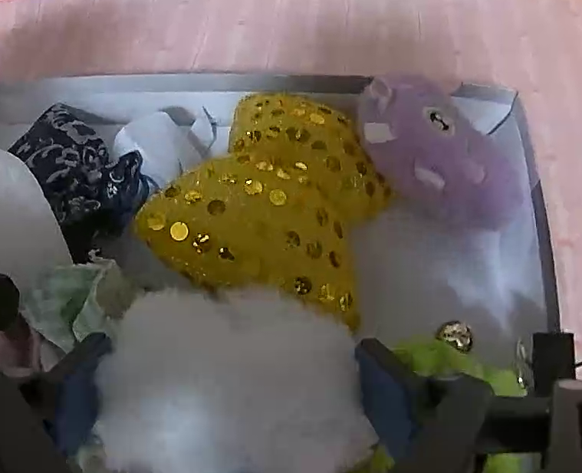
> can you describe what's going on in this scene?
a shallow grey tray sits on a pinkish surface and holds a mix of soft-looking things, including a shiny mustard yellow piece with sequins, a fuzzy purple toy and some bundled fabric. a fluffy white thing fills the front of the view, with dark gripper parts on either side of it. there's also something bright green at the lower right.
> Tell me the distance from the viewpoint to the white fluffy wad near (231,379). (in m) Roughly is fine. Use a full sentence.
The white fluffy wad near (231,379) has a depth from the camera of 0.12 m.
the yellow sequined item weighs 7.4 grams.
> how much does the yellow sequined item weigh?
the yellow sequined item weighs 7.4 grams.
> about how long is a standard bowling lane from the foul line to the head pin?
it's 60 feet, or about 18.3 meters.
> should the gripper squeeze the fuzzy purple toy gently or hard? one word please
gently
